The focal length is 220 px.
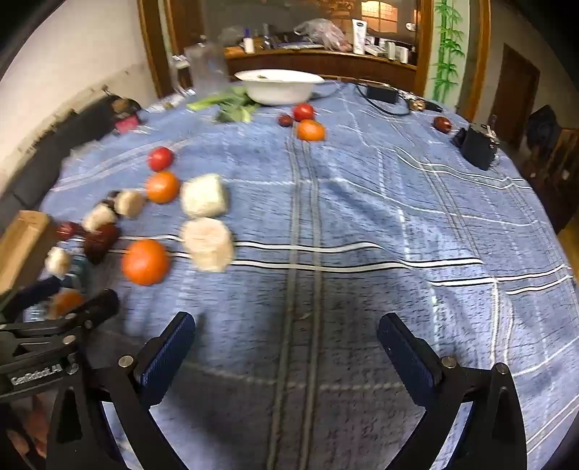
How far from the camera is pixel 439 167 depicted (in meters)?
0.211

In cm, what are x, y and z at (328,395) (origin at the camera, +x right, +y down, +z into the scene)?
(2.2, 7.5, 9.4)

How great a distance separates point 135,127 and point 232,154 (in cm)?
35.5

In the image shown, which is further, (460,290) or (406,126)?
(406,126)

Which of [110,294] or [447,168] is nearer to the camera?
[110,294]

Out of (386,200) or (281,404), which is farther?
(386,200)

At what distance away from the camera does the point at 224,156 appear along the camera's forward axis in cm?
21.6

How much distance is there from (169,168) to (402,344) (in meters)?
0.282

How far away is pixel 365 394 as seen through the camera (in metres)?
0.092

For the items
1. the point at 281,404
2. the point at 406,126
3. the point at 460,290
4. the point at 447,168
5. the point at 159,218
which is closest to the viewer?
the point at 281,404

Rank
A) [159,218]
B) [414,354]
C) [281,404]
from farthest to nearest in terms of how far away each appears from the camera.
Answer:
[159,218], [281,404], [414,354]

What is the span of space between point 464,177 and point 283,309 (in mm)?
274

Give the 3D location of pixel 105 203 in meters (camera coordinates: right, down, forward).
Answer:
(-0.188, -0.048, 0.172)

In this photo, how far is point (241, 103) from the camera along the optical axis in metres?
0.323

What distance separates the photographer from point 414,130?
0.274 m

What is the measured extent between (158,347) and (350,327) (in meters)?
0.098

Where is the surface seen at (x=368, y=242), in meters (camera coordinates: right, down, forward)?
(0.057, -0.005, 0.146)

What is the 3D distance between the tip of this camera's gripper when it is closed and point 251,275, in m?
0.033

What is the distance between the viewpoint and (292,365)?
10.6 centimetres

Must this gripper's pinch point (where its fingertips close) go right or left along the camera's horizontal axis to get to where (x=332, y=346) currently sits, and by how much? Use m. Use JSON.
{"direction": "right", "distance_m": 0.024}

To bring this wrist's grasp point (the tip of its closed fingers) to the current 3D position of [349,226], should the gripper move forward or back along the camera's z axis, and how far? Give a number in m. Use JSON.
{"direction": "forward", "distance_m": 0.027}

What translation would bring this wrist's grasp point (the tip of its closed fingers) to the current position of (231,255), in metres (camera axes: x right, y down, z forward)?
(-0.037, -0.033, 0.016)

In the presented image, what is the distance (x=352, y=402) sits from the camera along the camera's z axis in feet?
0.297

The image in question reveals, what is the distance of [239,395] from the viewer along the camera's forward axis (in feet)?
0.314

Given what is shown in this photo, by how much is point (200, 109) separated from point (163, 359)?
46.7cm

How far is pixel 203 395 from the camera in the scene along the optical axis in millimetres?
95

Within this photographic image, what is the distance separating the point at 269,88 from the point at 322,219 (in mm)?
268
